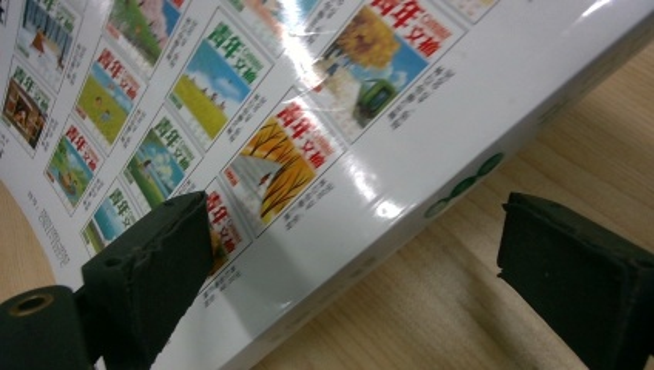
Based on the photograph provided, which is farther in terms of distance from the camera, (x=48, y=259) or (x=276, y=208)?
(x=48, y=259)

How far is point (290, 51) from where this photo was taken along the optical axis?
0.328 ft

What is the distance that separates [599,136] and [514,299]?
0.076m

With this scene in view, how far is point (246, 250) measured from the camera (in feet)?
0.304

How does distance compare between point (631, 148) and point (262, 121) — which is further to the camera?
point (631, 148)

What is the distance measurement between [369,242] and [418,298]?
5.9cm

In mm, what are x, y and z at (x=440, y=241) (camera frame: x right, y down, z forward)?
(45, 22, 132)

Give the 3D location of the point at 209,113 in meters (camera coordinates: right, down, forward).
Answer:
(-0.040, -0.024, 0.113)

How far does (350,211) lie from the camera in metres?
0.080

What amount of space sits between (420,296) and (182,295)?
3.38 inches

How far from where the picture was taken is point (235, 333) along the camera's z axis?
92mm

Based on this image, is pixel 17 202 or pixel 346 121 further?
pixel 17 202

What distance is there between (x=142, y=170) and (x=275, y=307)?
0.070 meters

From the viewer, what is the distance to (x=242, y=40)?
10.7 cm

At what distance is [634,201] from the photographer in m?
0.122

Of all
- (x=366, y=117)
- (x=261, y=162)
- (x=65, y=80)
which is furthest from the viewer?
(x=65, y=80)

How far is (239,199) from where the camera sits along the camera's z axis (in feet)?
0.310

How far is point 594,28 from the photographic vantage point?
7.4 cm

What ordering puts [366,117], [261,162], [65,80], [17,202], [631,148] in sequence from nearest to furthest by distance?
1. [366,117]
2. [261,162]
3. [631,148]
4. [65,80]
5. [17,202]

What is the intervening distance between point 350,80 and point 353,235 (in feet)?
0.132

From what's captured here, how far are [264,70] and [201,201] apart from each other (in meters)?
0.046

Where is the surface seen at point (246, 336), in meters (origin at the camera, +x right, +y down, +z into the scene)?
(-0.022, 0.041, 0.090)

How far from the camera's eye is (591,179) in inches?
5.04
